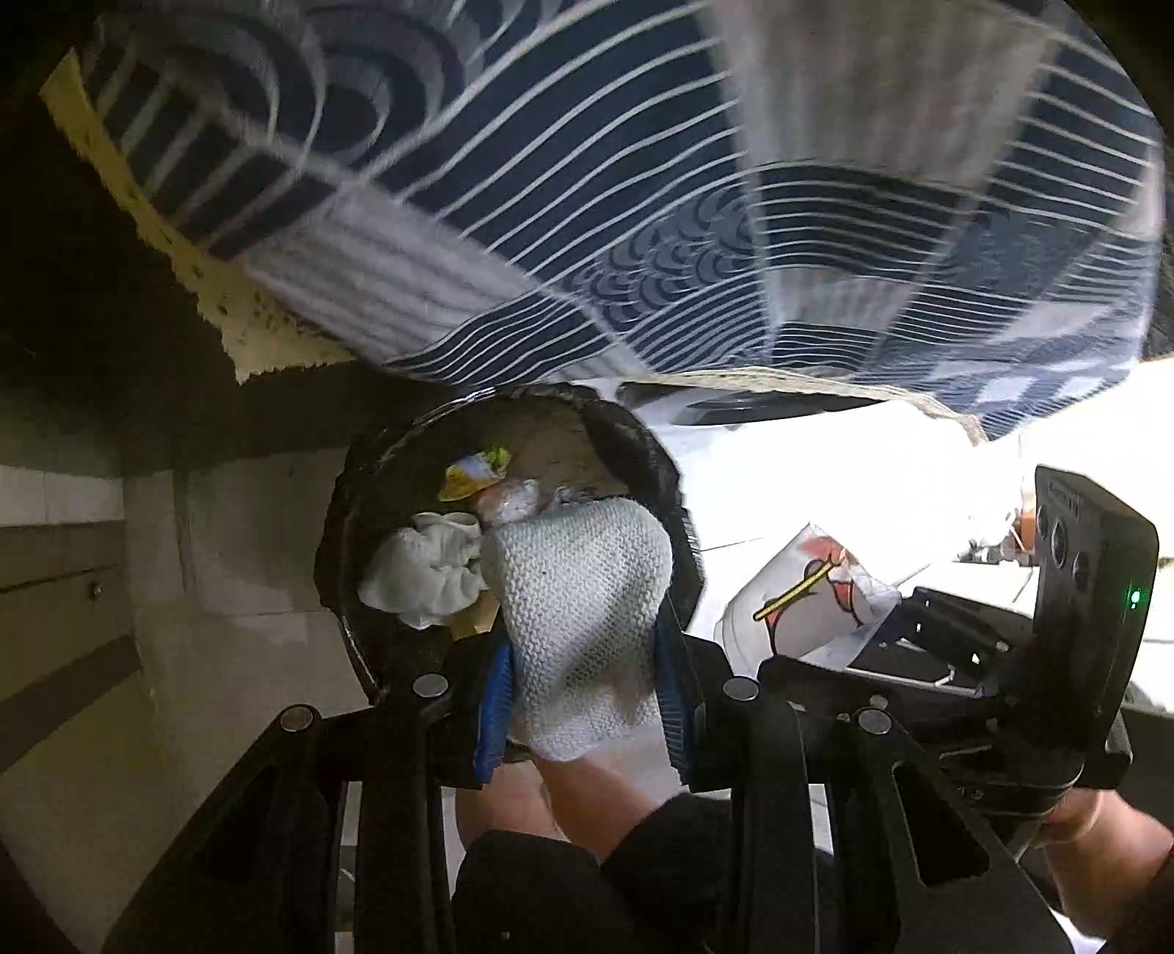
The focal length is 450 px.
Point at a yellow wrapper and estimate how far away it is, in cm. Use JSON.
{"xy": [470, 474], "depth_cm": 32.3}
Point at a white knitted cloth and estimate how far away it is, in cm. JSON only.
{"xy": [584, 610], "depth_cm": 9.8}
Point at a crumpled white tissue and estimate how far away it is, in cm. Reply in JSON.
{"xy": [426, 573], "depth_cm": 27.3}
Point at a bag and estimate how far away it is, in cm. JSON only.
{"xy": [808, 602], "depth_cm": 14.6}
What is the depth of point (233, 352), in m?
0.168
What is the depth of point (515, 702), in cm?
10.5
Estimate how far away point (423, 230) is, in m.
0.081
